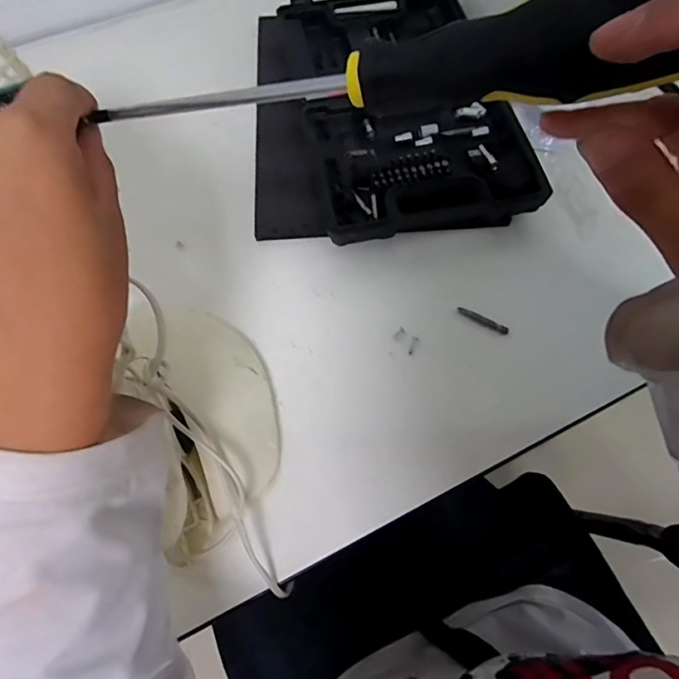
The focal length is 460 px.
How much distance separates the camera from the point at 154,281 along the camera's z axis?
0.421 meters

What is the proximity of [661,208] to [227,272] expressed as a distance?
35.8 cm

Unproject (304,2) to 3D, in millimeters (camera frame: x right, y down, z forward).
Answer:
(-41, -396, 543)

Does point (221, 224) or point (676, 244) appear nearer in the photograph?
point (676, 244)

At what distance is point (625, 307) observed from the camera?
0.268m

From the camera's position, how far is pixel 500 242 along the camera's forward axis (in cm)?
41.7

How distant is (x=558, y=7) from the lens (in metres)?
0.131

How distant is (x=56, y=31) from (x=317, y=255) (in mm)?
466

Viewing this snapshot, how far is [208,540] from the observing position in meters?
0.327

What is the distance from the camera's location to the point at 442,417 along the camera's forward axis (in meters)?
0.380

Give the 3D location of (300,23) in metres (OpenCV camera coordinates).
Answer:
(-0.045, -0.363, 0.532)

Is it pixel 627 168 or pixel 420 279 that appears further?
pixel 420 279

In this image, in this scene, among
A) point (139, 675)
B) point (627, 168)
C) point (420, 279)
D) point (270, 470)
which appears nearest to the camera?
point (627, 168)

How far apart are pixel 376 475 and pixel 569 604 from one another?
272 mm

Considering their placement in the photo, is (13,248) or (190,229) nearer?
(13,248)

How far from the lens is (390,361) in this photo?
399mm

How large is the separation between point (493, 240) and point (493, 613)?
14.07 inches

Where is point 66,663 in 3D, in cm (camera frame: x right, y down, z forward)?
(-10.6, 12.6, 18.0)

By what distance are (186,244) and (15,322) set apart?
0.314 metres

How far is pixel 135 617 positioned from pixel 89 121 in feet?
0.722

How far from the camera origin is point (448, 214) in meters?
0.422

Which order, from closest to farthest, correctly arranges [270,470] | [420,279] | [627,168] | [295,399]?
[627,168]
[270,470]
[295,399]
[420,279]

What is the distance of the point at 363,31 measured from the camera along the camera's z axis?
0.535m
